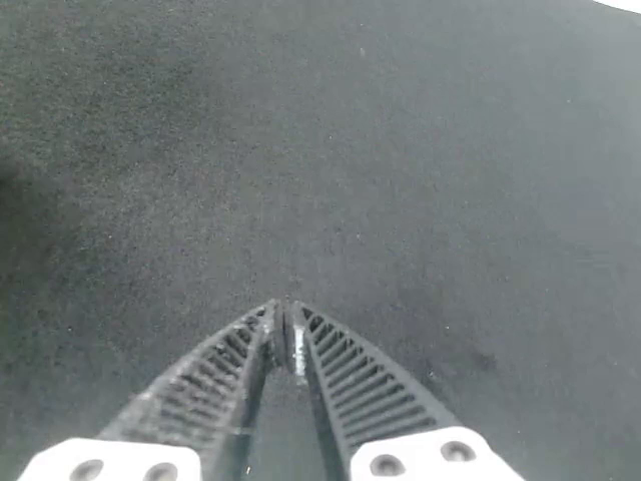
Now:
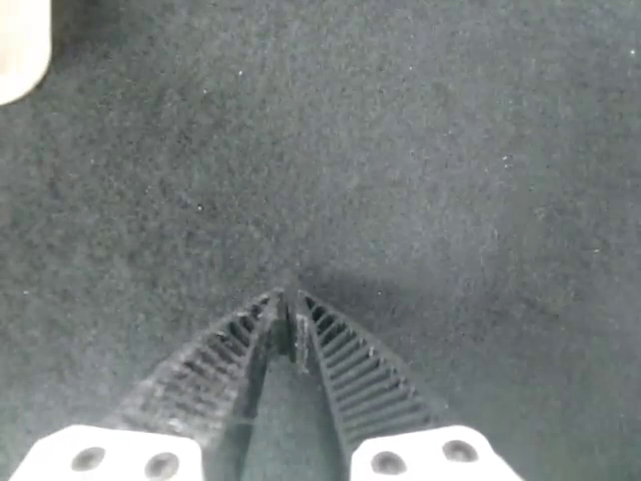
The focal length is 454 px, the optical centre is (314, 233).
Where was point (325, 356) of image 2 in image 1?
moved
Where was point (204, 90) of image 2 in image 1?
[80, 245]
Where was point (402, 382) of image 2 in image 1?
moved
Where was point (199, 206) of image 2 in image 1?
[69, 328]
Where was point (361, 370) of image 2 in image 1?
moved
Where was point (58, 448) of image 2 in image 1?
on the gripper
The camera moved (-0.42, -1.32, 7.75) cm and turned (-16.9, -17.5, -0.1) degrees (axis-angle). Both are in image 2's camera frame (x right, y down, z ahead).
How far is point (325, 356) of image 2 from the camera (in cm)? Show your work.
In image 1: it moved, so can't triangulate
Depth by eye ≈ 10.5 cm
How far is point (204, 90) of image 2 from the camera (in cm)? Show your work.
In image 1: (80, 245)
Lens distortion: small
Without the rotation = (80, 245) rotated by (16.9, 17.5, 0.1) degrees = (232, 113)
Parallax in x = 232 - 204 = 28 px
Pixels from centre = 232 - 314 = -82 px
Depth = (focal length * move right - pixels from centre * move ahead) / parallax = (454 * (-0.42) - (-82) * 7.75) / 28 = (-190.68 - (-635.5)) / 28 = 444.82 / 28 = 15.9 cm
